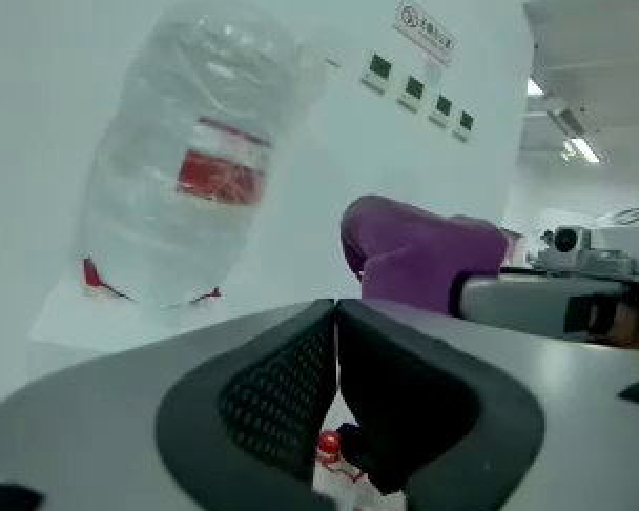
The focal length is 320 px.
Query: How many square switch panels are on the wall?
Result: Four panels
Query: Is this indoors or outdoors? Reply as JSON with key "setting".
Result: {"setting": "indoors"}
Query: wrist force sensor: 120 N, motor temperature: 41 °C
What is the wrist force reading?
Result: 120 N
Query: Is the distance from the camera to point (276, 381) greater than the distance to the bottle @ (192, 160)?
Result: no
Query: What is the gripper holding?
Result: The gripper doesn't appear to be holding anything, as its fingertips are together with nothing visible between them.
